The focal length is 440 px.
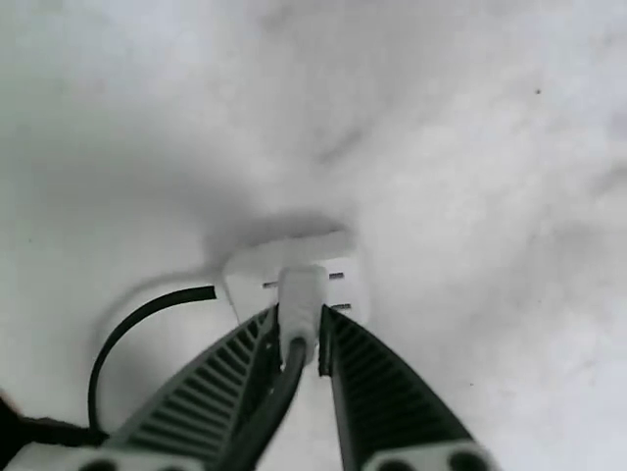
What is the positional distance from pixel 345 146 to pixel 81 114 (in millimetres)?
94

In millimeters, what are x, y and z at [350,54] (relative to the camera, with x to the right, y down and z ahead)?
(15, -56, 142)

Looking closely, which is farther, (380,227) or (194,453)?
(380,227)

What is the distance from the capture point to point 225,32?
0.14m

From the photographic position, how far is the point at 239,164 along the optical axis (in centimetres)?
16.1

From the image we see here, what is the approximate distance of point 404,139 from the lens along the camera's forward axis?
5.97 inches

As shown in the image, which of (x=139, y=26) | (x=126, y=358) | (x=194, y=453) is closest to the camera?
(x=194, y=453)

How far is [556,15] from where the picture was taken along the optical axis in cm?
13.2

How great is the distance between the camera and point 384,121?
150mm

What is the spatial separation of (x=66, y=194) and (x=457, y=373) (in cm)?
17.3

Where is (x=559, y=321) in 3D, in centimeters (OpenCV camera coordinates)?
(9.9, 3.6, 17.4)

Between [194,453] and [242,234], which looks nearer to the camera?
[194,453]

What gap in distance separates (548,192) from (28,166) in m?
0.19

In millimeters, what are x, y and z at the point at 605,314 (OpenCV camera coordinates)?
(115, 32, 170)

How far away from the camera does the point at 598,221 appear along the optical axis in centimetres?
15.6

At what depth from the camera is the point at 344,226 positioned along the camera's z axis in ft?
0.55

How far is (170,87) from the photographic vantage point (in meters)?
0.15

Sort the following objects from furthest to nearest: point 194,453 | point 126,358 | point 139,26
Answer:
1. point 126,358
2. point 139,26
3. point 194,453

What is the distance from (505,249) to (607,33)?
0.07 meters

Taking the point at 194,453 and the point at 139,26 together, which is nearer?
the point at 194,453

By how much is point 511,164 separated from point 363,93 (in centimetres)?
5.6

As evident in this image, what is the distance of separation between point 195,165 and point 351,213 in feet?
0.20

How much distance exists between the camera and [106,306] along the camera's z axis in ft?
0.63
